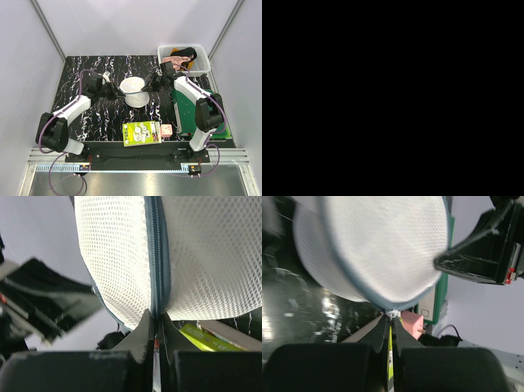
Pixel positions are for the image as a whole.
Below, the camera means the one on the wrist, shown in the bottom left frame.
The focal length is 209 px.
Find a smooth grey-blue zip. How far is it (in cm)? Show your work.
Pixel: (156, 235)
Edge pixels: (147, 238), (167, 235)
Span in the image = sqrt((167 - 147)^2 + (238 - 235)^2) = 20 px
True span: about 1.0 cm
Depth = focal length * true span / span in the image = 209 * 1.0 / 20 = 10.4 cm
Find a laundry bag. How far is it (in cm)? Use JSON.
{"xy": [226, 235], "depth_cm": 12.5}
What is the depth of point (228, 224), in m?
0.12
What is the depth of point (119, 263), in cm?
13.2
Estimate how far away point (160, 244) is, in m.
0.11
